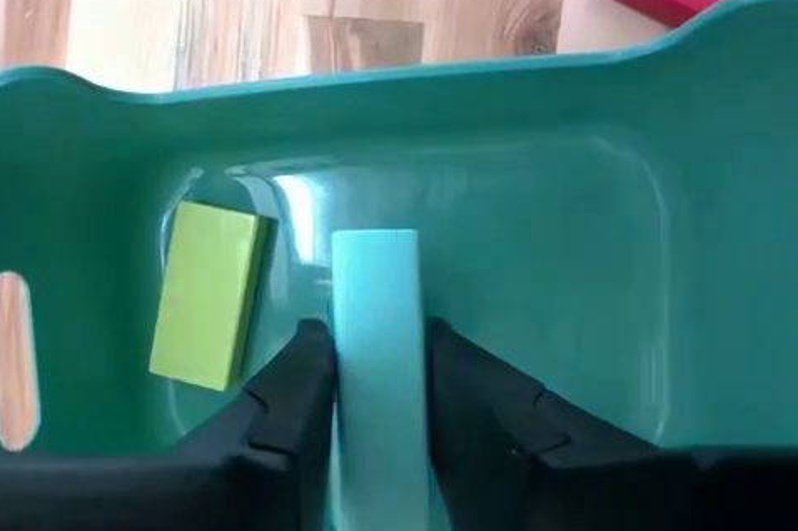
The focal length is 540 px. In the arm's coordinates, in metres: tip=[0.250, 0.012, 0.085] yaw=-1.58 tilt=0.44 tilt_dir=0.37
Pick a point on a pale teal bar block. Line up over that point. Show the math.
Pale teal bar block: at (378, 309)
Where the gripper would land: (372, 348)
Gap right in the picture: about 0.002 m
Gap up in the picture: about 0.008 m
Picture right, in the arm's axes = (cos(yaw), sin(yaw)) = (cos(-1.58), sin(-1.58)) = (-0.009, -1.000)
Picture up, in the arm's axes = (-sin(yaw), cos(yaw)) = (1.000, -0.009)
Move = gap right * picture right + gap up * picture up = 0.002 * (-0.009, -1.000) + 0.008 * (1.000, -0.009) = (0.008, -0.002) m
New position = tip + move = (0.250, 0.012) + (0.008, -0.002) = (0.258, 0.010) m
Distance to move = sqrt(0.008^2 + (-0.002)^2) = 0.008 m
Already lined up (within 0.02 m)? 0.008 < 0.02, so yes
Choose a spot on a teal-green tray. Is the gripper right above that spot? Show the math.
Teal-green tray: at (282, 91)
Where the gripper would land: (372, 348)
Gap right in the picture: about -0.025 m
Gap up in the picture: about 0.062 m
Picture right, in the arm's axes = (cos(yaw), sin(yaw)) = (cos(-1.58), sin(-1.58)) = (-0.009, -1.000)
Picture up, in the arm's axes = (-sin(yaw), cos(yaw)) = (1.000, -0.009)
Move = gap right * picture right + gap up * picture up = -0.025 * (-0.009, -1.000) + 0.062 * (1.000, -0.009) = (0.062, 0.024) m
New position = tip + move = (0.250, 0.012) + (0.062, 0.024) = (0.312, 0.036) m
Distance to move = sqrt(0.062^2 + 0.024^2) = 0.066 m
Lined up (within 0.02 m)? 0.066 >= 0.02, so no
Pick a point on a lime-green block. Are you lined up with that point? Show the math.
Lime-green block: at (207, 296)
Where the gripper would land: (372, 348)
Gap right in the picture: about -0.059 m
Gap up in the picture: about 0.008 m
Picture right, in the arm's axes = (cos(yaw), sin(yaw)) = (cos(-1.58), sin(-1.58)) = (-0.009, -1.000)
Picture up, in the arm's axes = (-sin(yaw), cos(yaw)) = (1.000, -0.009)
Move = gap right * picture right + gap up * picture up = -0.059 * (-0.009, -1.000) + 0.008 * (1.000, -0.009) = (0.009, 0.059) m
New position = tip + move = (0.250, 0.012) + (0.009, 0.059) = (0.259, 0.071) m
Distance to move = sqrt(0.009^2 + 0.059^2) = 0.060 m
Lined up (within 0.02 m)? 0.060 >= 0.02, so no
